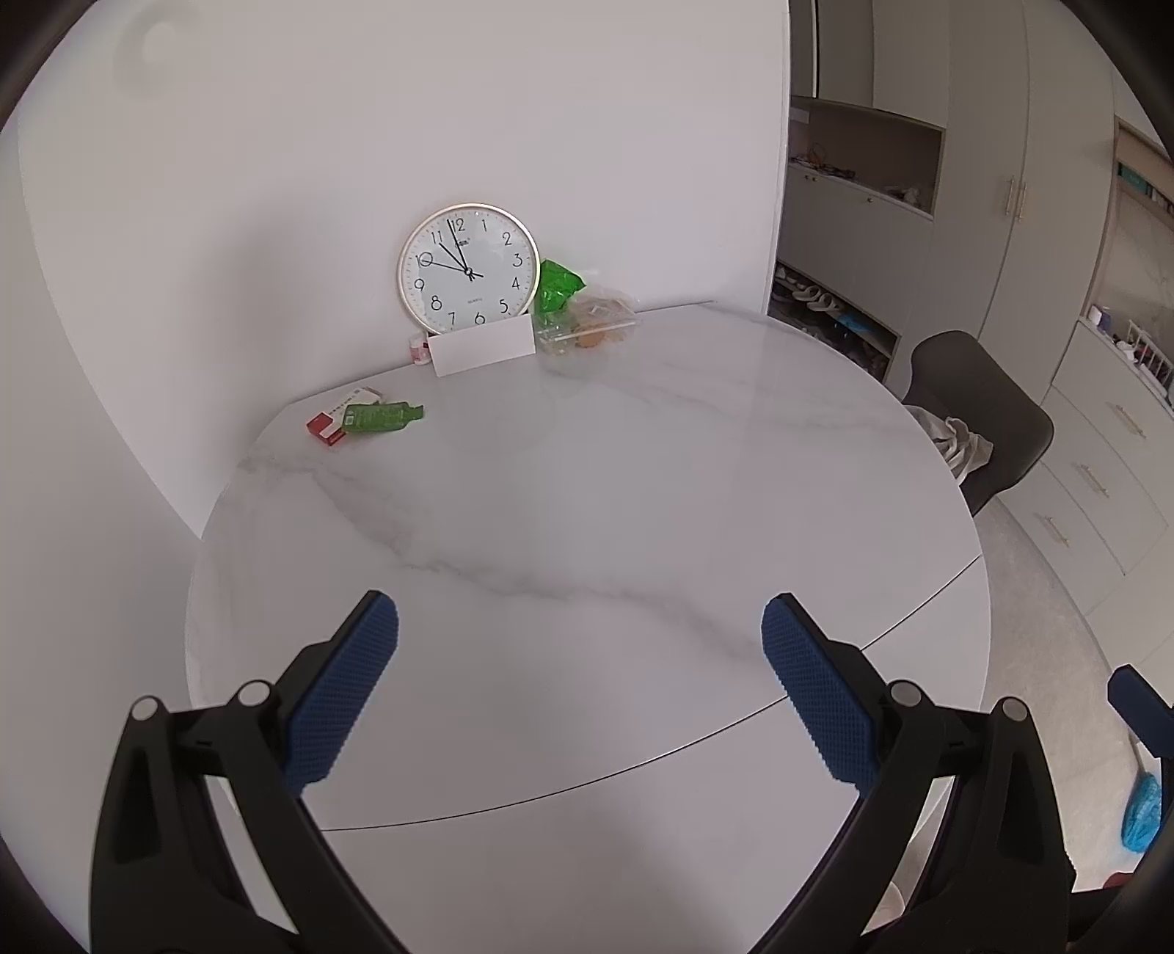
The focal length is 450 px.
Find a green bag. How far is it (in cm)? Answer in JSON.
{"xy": [557, 282], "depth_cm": 78.2}
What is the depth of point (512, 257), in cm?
72.2
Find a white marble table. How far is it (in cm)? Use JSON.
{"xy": [587, 514], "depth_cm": 55.2}
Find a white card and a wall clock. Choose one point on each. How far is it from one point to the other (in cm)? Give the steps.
White card: pixel (483, 348), depth ≈ 77.5 cm
Wall clock: pixel (469, 267), depth ≈ 71.4 cm
Offset in the image plane ≈ 13.8 cm
Depth offset = 77.5 - 71.4 = 6.1 cm
Total distance = √(offset in the image plane² + depth offset²) = √(13.8² + 6.1²) = 15.1 cm
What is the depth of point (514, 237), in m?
0.70
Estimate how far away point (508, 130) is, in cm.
58.5
